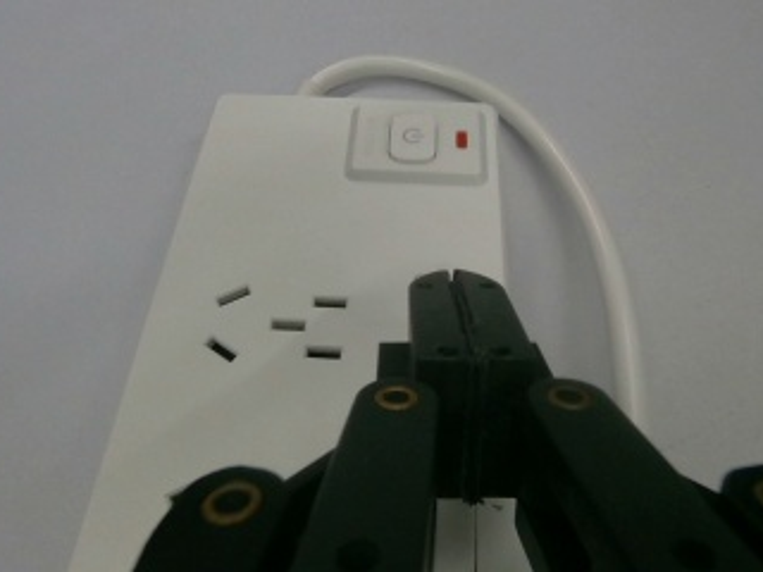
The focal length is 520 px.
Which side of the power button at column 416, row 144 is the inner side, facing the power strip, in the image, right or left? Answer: left
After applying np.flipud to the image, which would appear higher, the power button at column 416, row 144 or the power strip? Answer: the power strip
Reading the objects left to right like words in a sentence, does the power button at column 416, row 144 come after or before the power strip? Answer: after
